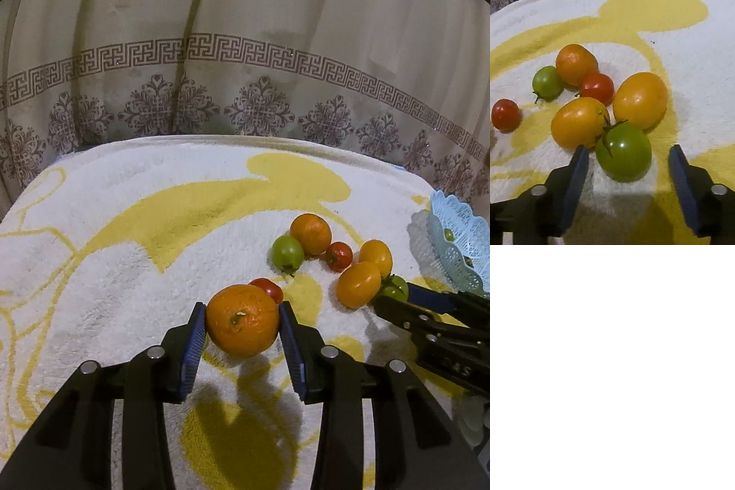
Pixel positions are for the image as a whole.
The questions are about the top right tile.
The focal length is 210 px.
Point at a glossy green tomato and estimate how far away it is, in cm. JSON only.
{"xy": [623, 151], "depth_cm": 11.1}
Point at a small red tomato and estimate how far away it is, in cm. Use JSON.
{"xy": [597, 87], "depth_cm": 15.7}
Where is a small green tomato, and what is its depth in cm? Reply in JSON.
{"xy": [547, 83], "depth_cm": 17.3}
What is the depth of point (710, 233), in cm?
6.1
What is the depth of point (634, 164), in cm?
11.2
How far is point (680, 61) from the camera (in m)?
0.183
